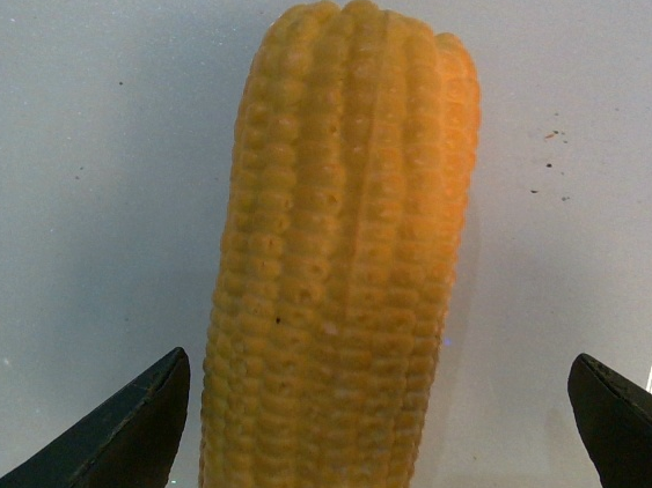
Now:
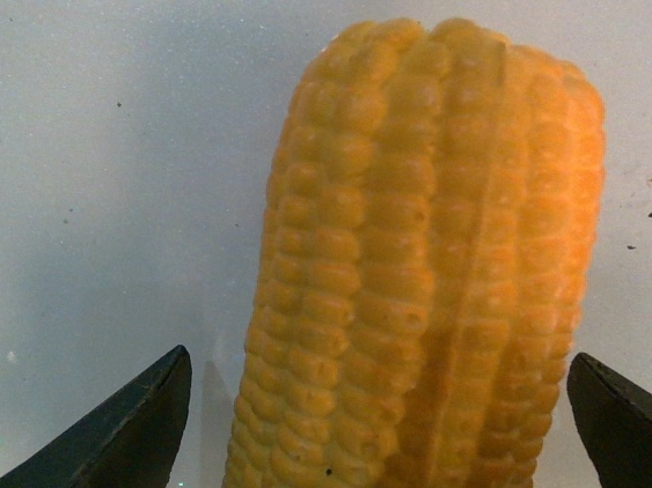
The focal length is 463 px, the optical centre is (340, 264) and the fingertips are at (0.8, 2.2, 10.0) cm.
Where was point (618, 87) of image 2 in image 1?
[513, 65]
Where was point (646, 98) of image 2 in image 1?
[537, 72]
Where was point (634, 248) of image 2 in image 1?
[537, 191]
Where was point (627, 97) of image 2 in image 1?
[521, 73]
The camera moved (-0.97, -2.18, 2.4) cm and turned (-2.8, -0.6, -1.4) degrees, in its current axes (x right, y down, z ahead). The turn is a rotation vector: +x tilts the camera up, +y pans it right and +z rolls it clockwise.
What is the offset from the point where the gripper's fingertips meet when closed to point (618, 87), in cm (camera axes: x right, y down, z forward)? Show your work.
In image 1: (513, 65)
Lens distortion: small
Without the rotation = (513, 65) rotated by (2.8, 0.6, 1.4) degrees = (528, 41)
Shift in x = 528 - 618 = -90 px
Pixels from centre = 528 - 340 = 188 px
Depth = (focal length * move right - pixels from centre * move ahead) / shift = (463 * (-0.97) - 188 * 2.4) / (-90) = (-449.11 - 451.2) / (-90) = -900.31 / (-90) = 10.0 cm
Right of the camera = (x - centre x) * depth / focal length = (618 - 340) * 10.0 / 463 = 6.0 cm
Down from the camera = (y - centre y) * depth / focal length = (87 - 264) * 10.0 / 463 = -3.8 cm
From the fingertips = (right, down, depth) - fingertips = (6.0, -3.8, 10.0) - (0.8, 2.2, 10.0) = (5.2, -6.0, 0.0) cm
Between the fingers? no
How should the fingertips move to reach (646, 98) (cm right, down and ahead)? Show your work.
In image 1: (537, 72)
Lens distortion: small
Without the rotation = (537, 72) rotated by (2.8, 0.6, 1.4) degrees = (552, 49)
Shift in x = 552 - 646 = -94 px
Pixels from centre = 552 - 340 = 212 px
Depth = (focal length * move right - pixels from centre * move ahead) / shift = (463 * (-0.97) - 212 * 2.4) / (-94) = (-449.11 - 508.8) / (-94) = -957.91 / (-94) = 10.2 cm
Right of the camera = (x - centre x) * depth / focal length = (646 - 340) * 10.2 / 463 = 6.7 cm
Down from the camera = (y - centre y) * depth / focal length = (98 - 264) * 10.2 / 463 = -3.7 cm
From the fingertips = (right, down, depth) - fingertips = (6.7, -3.7, 10.2) - (0.8, 2.2, 10.0) = (5.9, -5.9, 0.2) cm
Between the fingers? no
